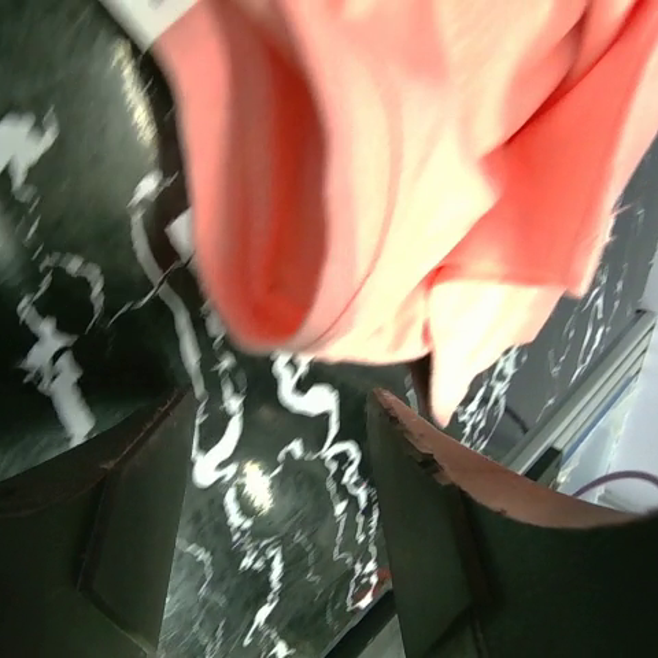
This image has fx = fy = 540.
Question: How far to go forward till I'm level with the white neck label? Use m. A rough figure will do.
Answer: 0.04 m

Question: What about the cloth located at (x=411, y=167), within 0.09 m of the jaw tips?
Answer: yes

Question: Relative to the TCP, is the white neck label off to the right?
Answer: no

